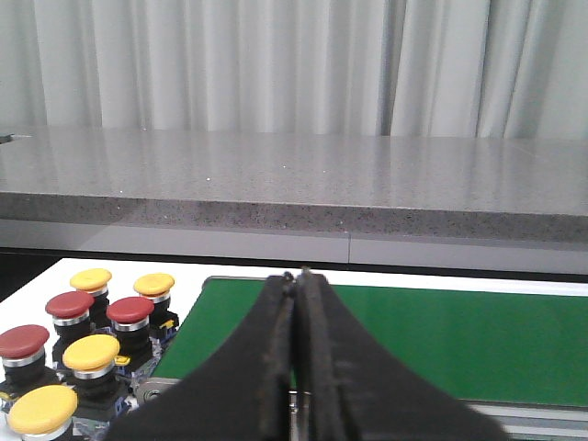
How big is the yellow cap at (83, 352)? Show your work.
Actual size ≈ 3.8 cm
Edges: (63, 352), (117, 352)
Apparent size = 117 - 63 = 54 px
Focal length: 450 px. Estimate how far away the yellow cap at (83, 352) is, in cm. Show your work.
Depth = focal length × actual size / apparent size = 450 × 3.8 / 54 = 31.7 cm
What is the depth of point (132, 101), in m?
1.120
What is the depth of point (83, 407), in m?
0.339
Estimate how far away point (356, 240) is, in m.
0.622
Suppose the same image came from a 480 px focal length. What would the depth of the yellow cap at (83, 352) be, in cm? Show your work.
Depth = focal length × actual size / apparent size = 480 × 3.8 / 54 = 33.8 cm
